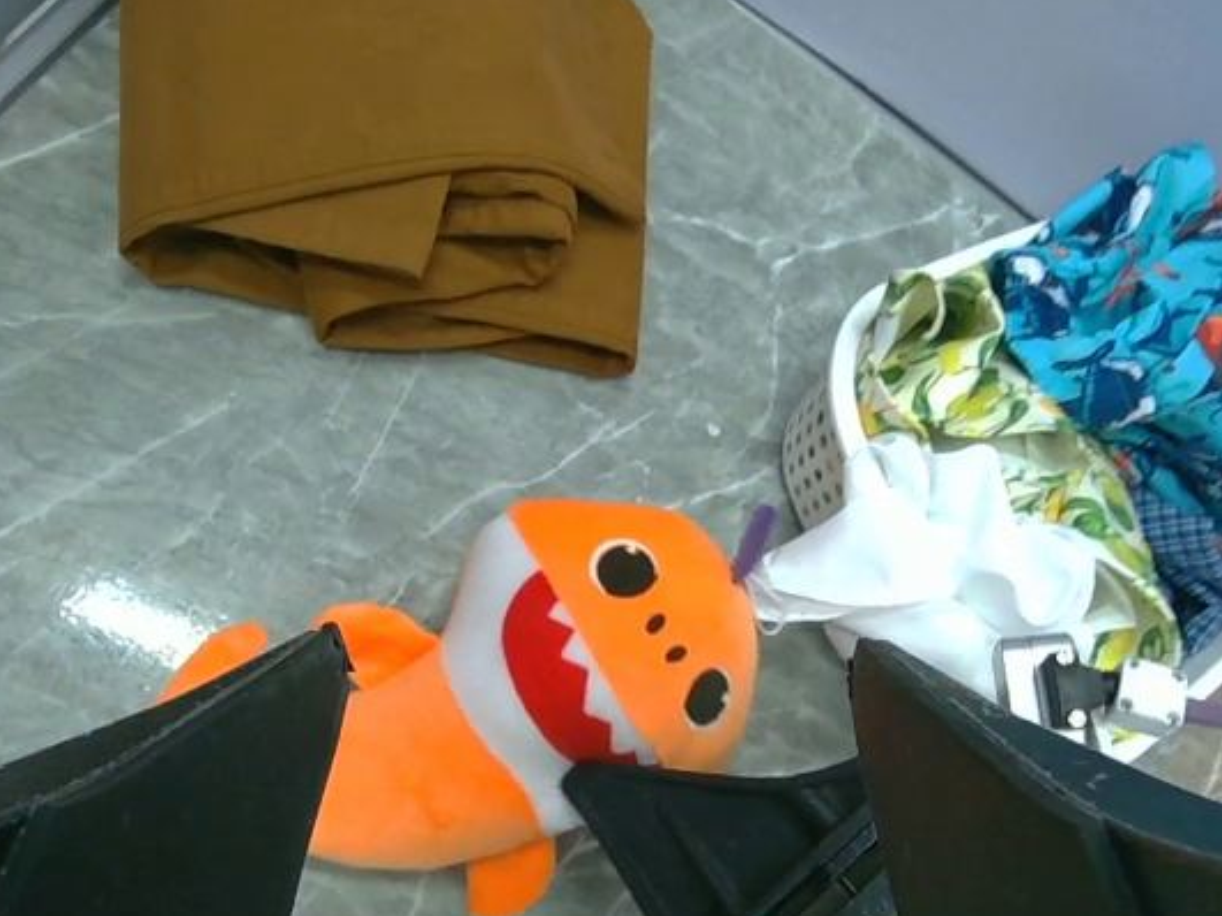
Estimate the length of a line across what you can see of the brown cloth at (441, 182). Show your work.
Actual span: about 22.7 cm
Edge pixels: (120, 182), (645, 182)
Span in the image = 645 - 120 = 525 px
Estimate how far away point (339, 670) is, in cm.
14.7
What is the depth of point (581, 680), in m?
0.297
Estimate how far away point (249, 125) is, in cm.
33.9
